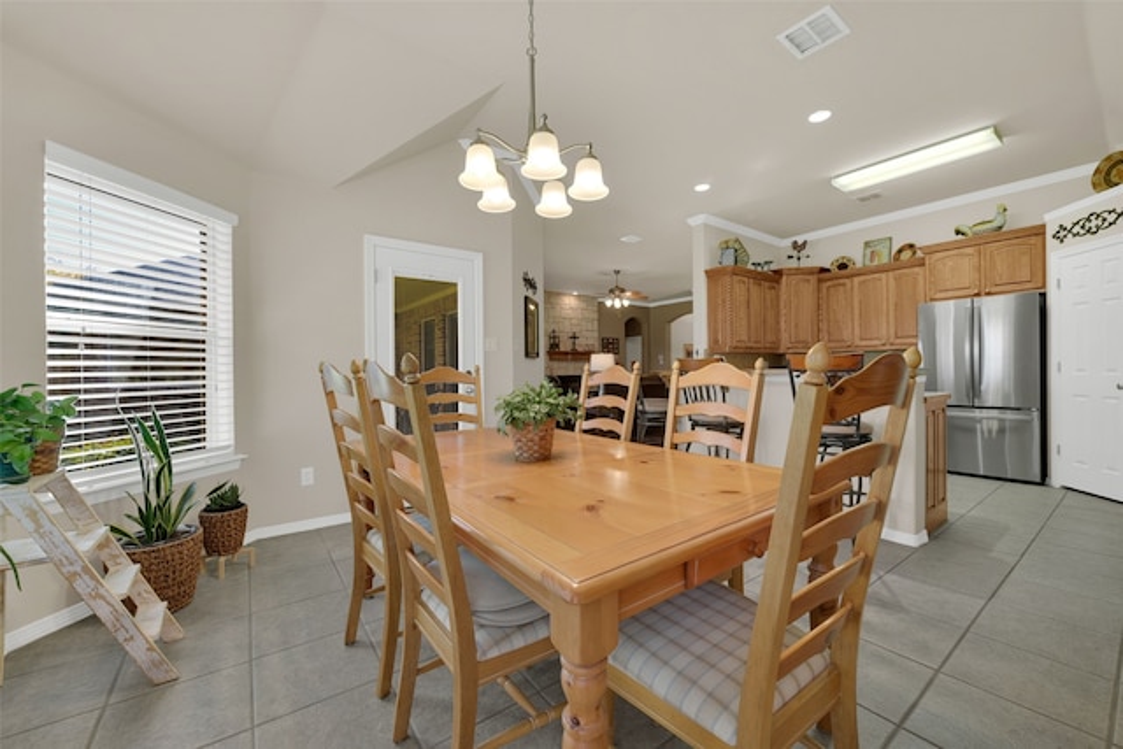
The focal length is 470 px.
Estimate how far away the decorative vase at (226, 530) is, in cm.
244.7
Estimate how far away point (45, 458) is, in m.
1.71
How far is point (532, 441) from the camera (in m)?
1.66
